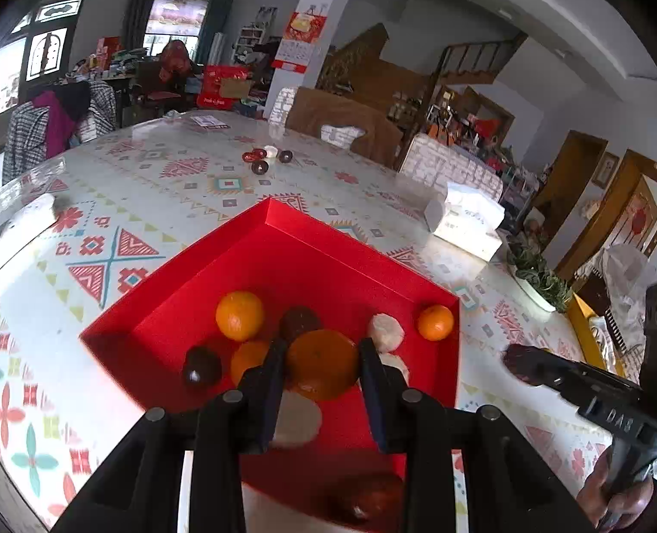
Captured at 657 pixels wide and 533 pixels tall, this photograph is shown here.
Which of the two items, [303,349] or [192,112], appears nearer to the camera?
[303,349]

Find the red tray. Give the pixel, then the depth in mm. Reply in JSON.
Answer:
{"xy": [307, 254], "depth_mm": 276}

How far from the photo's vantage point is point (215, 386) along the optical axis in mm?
146

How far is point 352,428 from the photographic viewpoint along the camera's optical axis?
0.154 meters

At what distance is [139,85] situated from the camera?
1.879 m

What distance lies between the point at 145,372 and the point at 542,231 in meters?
3.931

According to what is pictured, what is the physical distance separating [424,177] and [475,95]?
4.104 metres

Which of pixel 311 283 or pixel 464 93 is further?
pixel 464 93

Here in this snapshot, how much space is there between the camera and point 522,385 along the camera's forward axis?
9.18 inches

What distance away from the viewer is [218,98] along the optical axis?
205.3cm

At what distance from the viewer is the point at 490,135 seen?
2403mm

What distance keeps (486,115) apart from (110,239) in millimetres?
5123

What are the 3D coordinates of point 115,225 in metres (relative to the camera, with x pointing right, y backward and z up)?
(-0.232, -0.218, 0.048)

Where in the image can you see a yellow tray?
(585,332)

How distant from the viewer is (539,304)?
0.400 m

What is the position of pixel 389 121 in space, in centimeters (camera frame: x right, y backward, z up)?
(21.2, -80.0, 50.4)

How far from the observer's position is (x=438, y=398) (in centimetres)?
17.6

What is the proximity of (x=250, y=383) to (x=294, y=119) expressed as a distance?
0.931 metres

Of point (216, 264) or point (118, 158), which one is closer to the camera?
point (216, 264)

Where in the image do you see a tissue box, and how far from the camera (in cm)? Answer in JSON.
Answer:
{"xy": [466, 226], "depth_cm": 40.5}
